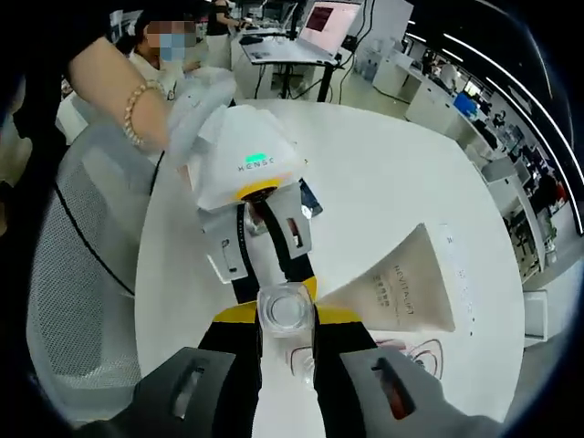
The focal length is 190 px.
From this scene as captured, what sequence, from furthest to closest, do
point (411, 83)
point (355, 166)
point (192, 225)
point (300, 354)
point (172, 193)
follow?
point (411, 83) > point (355, 166) > point (172, 193) > point (192, 225) > point (300, 354)

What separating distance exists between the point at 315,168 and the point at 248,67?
162.7 cm

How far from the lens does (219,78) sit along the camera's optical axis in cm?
8.1

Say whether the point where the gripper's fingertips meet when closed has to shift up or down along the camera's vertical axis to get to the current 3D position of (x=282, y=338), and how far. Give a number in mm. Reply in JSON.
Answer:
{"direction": "down", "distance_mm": 94}

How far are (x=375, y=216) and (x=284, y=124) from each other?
0.295 meters

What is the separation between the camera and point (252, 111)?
0.089 metres

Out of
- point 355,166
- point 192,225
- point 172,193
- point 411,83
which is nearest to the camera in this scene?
point 192,225

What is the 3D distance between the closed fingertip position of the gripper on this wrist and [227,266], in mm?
68

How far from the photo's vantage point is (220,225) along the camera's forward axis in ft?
0.487

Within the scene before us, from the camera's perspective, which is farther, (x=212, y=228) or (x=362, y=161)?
(x=362, y=161)

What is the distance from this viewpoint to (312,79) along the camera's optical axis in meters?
1.574

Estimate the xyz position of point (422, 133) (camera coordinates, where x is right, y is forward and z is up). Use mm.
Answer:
(519, 561, 333)

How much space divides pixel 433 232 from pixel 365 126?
346mm

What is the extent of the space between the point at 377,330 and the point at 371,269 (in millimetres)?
47

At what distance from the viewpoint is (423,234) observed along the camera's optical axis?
82 millimetres

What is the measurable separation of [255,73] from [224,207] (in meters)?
1.790

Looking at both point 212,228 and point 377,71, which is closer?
point 212,228

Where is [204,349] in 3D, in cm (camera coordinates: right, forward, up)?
(-3.2, 5.6, -5.0)

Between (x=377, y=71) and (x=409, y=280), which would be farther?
(x=377, y=71)

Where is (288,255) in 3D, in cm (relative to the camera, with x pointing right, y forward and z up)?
(0.1, 16.4, -3.1)

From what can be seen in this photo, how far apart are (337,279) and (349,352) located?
202 mm

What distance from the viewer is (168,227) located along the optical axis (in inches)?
10.20

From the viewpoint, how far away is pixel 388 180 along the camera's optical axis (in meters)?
0.375

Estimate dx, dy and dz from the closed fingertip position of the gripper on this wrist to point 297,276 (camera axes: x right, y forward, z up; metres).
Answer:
(-0.003, 0.039, 0.004)

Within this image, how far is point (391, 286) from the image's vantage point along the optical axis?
102mm

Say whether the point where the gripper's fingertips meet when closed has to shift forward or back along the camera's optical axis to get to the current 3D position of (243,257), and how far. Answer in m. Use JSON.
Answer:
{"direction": "forward", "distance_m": 0.027}

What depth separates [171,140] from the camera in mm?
76
